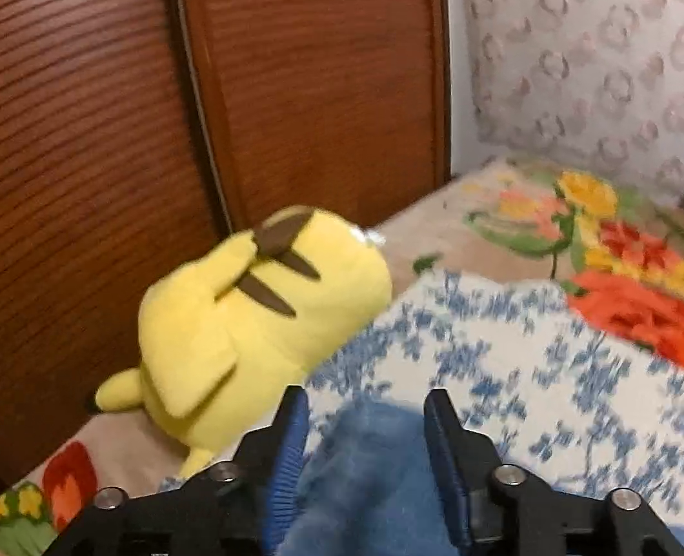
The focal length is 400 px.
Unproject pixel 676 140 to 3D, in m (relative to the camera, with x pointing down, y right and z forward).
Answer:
(-0.634, 1.454, 1.207)

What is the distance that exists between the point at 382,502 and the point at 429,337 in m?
0.162

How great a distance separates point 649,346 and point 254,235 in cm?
70.4

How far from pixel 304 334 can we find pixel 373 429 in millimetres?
337

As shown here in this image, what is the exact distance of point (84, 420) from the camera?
61.3 centimetres

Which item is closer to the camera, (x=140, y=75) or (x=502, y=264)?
(x=140, y=75)

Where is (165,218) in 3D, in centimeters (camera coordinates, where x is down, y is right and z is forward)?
(-10.5, -30.7, 63.9)

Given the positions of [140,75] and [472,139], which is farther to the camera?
[472,139]

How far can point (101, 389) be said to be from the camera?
535 millimetres

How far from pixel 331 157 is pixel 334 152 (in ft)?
0.043

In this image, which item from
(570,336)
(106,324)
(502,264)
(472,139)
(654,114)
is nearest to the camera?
(570,336)

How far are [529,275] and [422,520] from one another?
681 millimetres

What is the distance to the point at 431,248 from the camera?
0.773m

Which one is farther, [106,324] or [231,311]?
[106,324]

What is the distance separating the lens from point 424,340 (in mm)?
303

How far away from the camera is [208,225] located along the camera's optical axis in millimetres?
713

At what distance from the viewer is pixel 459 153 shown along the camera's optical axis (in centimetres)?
211.2

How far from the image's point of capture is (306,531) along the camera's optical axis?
164 millimetres

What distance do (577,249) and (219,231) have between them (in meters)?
0.790

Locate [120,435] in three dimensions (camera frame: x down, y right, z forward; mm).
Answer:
(238, -347, 515)

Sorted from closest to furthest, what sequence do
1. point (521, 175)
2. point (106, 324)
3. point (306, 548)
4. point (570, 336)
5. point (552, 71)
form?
point (306, 548), point (570, 336), point (106, 324), point (521, 175), point (552, 71)

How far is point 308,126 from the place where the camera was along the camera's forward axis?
2.452 feet

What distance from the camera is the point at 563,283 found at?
724 millimetres
